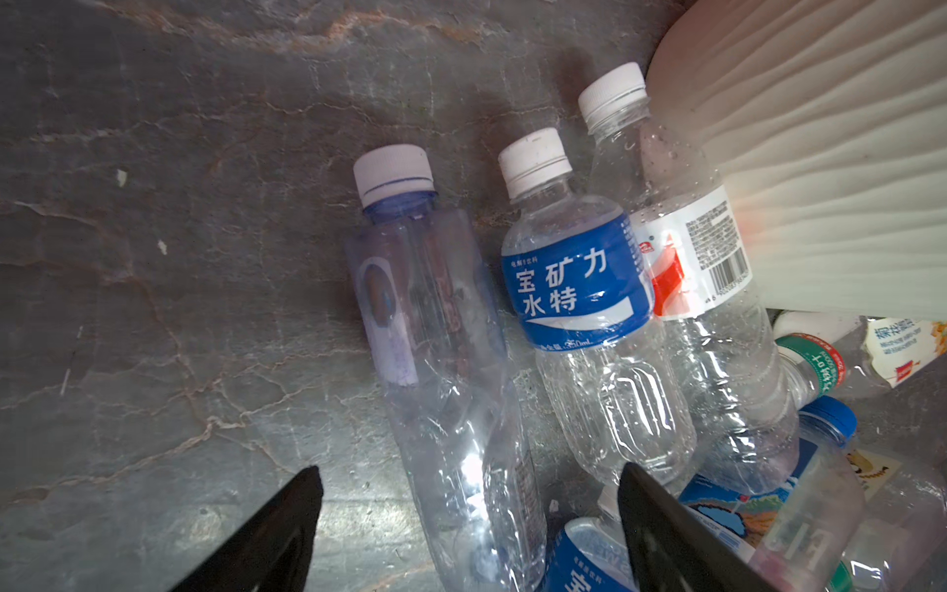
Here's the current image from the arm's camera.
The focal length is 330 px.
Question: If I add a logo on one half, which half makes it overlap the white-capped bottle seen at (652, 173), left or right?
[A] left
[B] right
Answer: [B] right

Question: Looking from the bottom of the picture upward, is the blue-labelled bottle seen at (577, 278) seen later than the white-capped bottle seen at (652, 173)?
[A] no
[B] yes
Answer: [A] no

